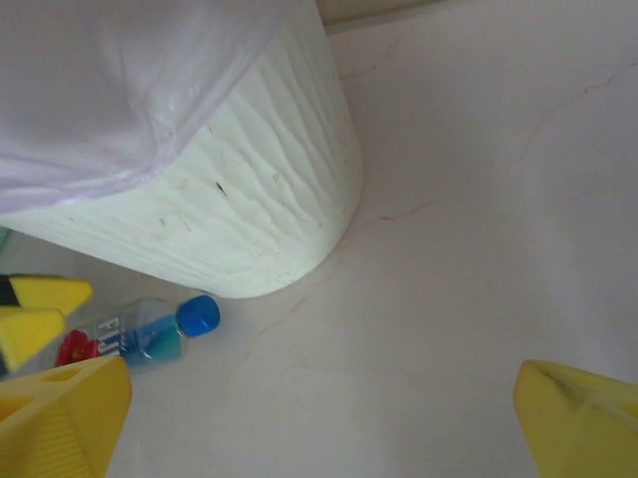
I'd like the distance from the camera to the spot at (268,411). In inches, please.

11.7

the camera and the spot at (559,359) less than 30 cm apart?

Yes.

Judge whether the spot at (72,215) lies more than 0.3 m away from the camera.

No.

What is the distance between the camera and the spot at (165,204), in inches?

6.5

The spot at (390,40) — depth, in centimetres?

40.5

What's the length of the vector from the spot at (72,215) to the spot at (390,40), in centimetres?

36.8

